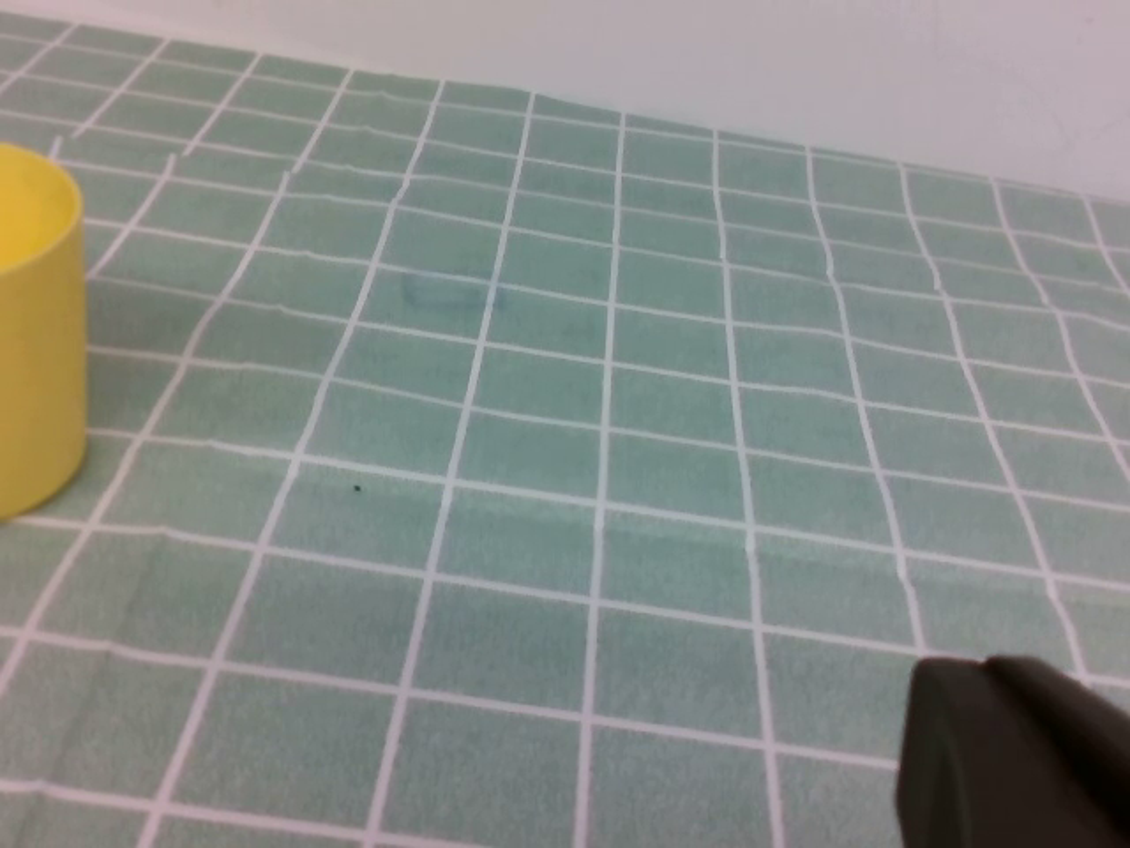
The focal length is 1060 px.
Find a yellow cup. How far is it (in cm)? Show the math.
Location: (41, 198)
Endpoints: (43, 158), (43, 500)
Apparent size = 500 − 158 = 342 px
Real size ≈ 9.4 cm
Depth = focal length × real size / apparent size = 1060 × 9.4 / 342 = 29.1 cm
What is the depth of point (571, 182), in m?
0.51
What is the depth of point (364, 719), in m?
0.27
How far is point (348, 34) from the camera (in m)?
0.56
